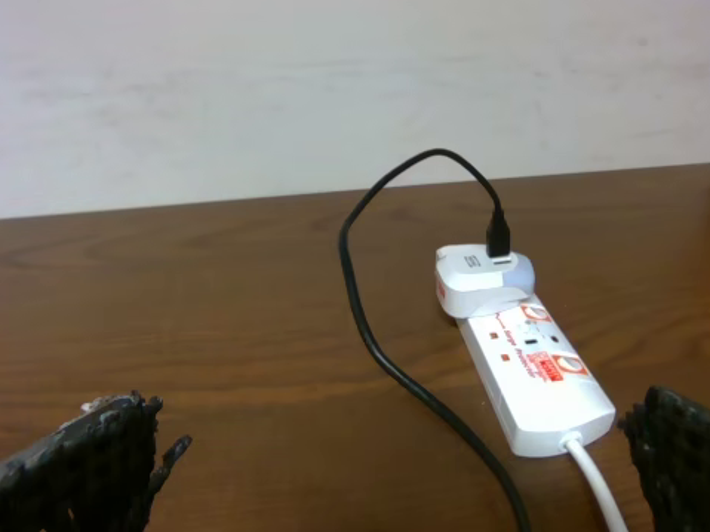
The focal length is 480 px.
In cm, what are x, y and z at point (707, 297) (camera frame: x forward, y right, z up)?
(39.0, 30.1, -2.7)

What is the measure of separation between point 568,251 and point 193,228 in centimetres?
41.0

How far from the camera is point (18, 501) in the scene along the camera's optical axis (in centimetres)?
6.6

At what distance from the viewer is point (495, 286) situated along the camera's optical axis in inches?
13.40

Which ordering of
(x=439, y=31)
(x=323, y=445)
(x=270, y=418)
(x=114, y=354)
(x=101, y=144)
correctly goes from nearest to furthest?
(x=323, y=445) < (x=270, y=418) < (x=114, y=354) < (x=439, y=31) < (x=101, y=144)

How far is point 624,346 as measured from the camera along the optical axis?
34.9 centimetres

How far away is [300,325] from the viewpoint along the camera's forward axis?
397mm

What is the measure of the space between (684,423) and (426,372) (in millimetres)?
267

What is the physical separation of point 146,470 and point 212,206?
0.55m

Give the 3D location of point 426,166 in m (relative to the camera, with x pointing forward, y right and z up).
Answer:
(0.619, 0.093, 0.129)

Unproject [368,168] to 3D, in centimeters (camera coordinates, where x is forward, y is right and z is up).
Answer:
(61.4, 1.8, 12.5)

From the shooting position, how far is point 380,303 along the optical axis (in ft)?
1.36

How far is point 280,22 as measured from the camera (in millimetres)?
522

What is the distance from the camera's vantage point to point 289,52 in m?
0.54

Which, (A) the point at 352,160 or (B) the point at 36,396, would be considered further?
(A) the point at 352,160

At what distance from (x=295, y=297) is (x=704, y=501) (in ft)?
1.22

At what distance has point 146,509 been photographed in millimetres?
94

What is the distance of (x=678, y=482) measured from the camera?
81 millimetres

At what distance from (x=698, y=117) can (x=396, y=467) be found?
0.63 meters

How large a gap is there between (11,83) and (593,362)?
2.092 ft

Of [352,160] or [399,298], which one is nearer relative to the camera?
[399,298]

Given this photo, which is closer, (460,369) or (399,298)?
(460,369)

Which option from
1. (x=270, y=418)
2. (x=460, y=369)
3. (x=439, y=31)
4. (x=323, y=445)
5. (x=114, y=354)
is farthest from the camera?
(x=439, y=31)
